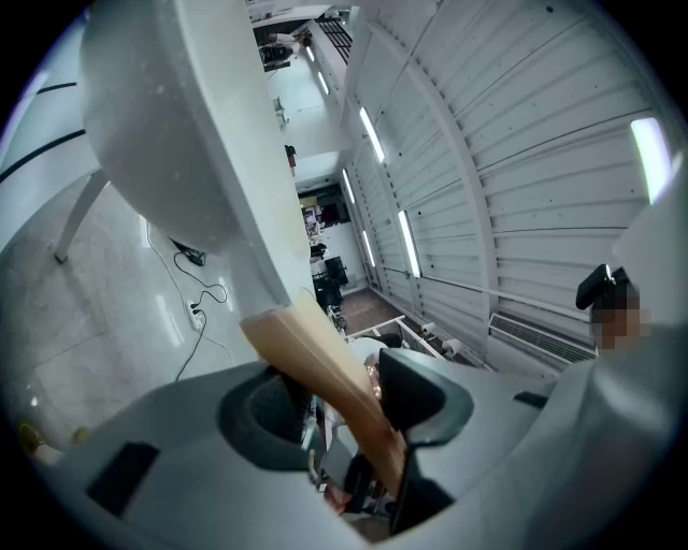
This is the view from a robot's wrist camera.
Q: Estimate how far from the lens pixel x=474, y=347 is. Tell me briefly.
A: Estimated at 6.8 feet.
Q: Would pixel x=392, y=145 be farther from the viewpoint than pixel x=469, y=227?
A: yes
Q: At what distance from the camera does pixel x=432, y=213 appear? Answer in a sentence.
A: It's 7.8 feet away.
Q: Say the depth of pixel x=300, y=178. Tell me briefly.
A: Estimated at 13.3 feet.
Q: What's the distance between pixel x=474, y=347 and pixel x=414, y=220? Answer in a sentence.
A: They're about 8.2 feet apart.
Q: pixel x=325, y=194 vs pixel x=414, y=220, which is further away
Tell me briefly.
A: Farther: pixel x=325, y=194
Q: How far apart, point to point, are pixel x=325, y=194 and pixel x=392, y=145? Tell me briefly.
A: Roughly 7.9 feet in a straight line.
Q: Taking depth into account, what's the distance between pixel x=432, y=213 and pixel x=469, y=227? Tell me briefly.
A: About 2.4 feet.
